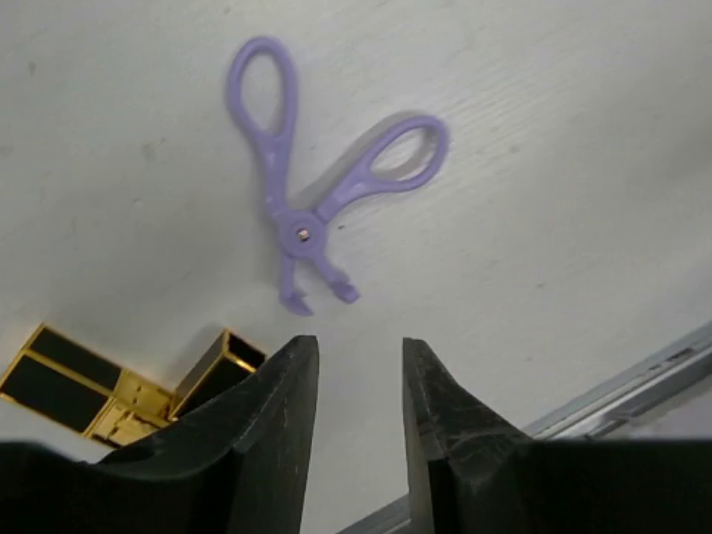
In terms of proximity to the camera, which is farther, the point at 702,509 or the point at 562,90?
the point at 562,90

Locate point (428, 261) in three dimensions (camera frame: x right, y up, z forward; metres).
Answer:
(0.032, 0.002, 0.250)

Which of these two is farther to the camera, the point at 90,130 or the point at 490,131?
the point at 490,131

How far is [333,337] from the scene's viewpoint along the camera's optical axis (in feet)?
0.835

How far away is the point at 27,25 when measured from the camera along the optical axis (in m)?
0.197

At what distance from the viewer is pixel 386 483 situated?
28.7cm

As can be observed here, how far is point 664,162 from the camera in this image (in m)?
0.254

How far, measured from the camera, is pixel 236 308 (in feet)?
0.795

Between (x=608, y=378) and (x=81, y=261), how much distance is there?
0.251 m

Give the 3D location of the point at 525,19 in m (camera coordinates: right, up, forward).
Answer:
(0.066, 0.096, 0.224)

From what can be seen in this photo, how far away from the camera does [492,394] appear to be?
280 millimetres

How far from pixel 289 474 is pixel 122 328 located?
0.157m

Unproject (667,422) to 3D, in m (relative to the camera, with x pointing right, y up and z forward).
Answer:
(0.169, -0.085, 0.303)

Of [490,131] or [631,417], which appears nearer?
[490,131]

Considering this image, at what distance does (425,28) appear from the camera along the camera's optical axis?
0.218m

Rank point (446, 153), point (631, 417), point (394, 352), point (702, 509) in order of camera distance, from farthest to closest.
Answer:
point (631, 417) > point (394, 352) > point (446, 153) > point (702, 509)

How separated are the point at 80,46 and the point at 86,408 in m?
0.131

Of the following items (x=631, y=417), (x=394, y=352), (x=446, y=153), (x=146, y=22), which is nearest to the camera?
(x=146, y=22)

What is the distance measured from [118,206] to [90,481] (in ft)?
0.646

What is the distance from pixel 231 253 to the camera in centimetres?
23.4

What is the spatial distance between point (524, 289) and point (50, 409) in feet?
0.664

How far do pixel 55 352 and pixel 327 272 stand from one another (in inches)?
4.22

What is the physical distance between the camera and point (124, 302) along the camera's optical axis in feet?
0.766
